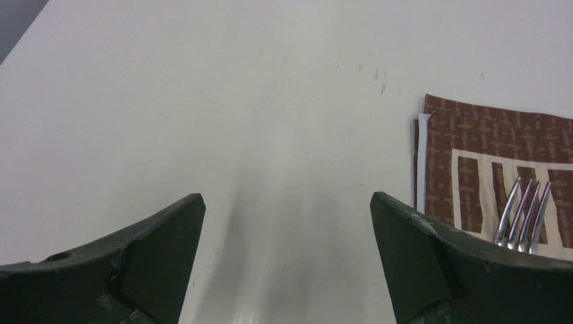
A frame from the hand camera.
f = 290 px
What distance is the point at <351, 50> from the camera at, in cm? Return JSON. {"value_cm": 26.4}
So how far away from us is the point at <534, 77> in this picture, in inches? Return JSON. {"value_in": 9.8}
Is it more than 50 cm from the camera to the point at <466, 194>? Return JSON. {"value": false}
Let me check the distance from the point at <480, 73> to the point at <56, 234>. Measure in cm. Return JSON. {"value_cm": 35.3}
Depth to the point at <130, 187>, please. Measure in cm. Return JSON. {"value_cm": 21.1}
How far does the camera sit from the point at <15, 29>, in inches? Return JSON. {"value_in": 11.1}
